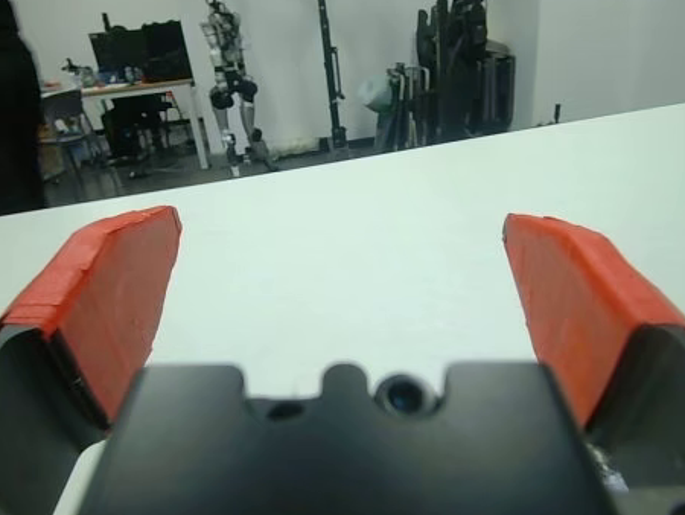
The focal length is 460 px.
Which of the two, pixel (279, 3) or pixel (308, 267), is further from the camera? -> Pixel (279, 3).
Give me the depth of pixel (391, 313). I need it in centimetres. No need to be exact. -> 30 centimeters.
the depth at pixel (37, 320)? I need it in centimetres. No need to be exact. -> 7 centimeters.
